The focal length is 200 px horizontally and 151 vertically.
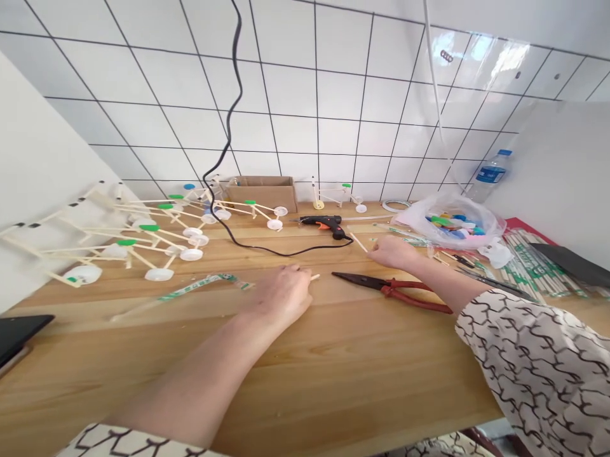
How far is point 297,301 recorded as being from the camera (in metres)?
0.262

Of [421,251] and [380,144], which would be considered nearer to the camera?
[421,251]

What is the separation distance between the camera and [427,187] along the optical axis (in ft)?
1.943

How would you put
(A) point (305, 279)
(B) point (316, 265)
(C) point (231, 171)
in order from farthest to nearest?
(C) point (231, 171) → (B) point (316, 265) → (A) point (305, 279)

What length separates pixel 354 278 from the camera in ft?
1.103

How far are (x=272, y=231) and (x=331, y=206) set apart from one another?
21.7 centimetres

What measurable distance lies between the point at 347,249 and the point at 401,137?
1.339 feet

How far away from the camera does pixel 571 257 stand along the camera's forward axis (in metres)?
0.300

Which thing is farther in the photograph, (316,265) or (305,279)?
(316,265)

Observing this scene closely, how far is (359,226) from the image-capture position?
1.612ft

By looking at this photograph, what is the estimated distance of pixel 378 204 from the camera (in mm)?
598

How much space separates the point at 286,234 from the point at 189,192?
295 millimetres

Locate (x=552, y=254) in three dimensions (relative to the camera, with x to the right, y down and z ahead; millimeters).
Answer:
(529, 77, 314)

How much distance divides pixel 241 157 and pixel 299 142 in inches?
6.02

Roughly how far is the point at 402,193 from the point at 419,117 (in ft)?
0.901

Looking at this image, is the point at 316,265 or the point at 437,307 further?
the point at 316,265

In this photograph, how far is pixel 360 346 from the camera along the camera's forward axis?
9.67 inches

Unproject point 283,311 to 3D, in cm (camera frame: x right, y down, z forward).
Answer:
(-2.4, 13.2, 25.2)

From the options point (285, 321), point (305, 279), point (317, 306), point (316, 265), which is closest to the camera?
point (285, 321)

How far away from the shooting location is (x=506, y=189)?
1.541 ft

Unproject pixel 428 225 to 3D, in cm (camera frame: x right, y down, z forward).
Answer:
(27.5, -0.8, 39.5)

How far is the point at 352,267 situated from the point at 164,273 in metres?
0.305

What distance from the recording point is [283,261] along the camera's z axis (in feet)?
1.325
